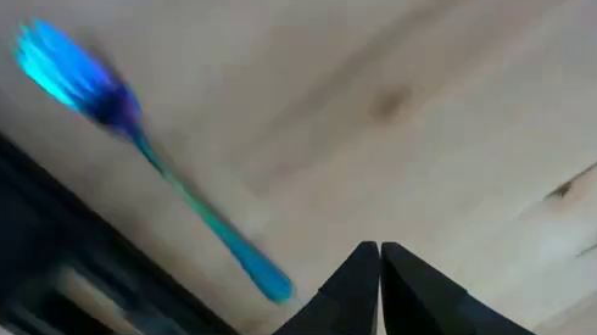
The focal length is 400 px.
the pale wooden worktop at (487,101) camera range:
207 mm
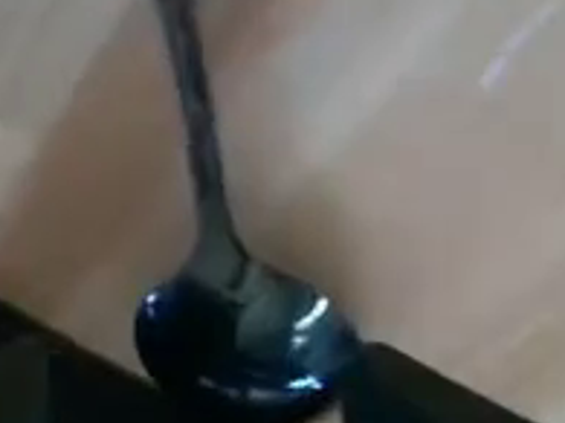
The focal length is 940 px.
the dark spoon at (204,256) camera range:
190 mm
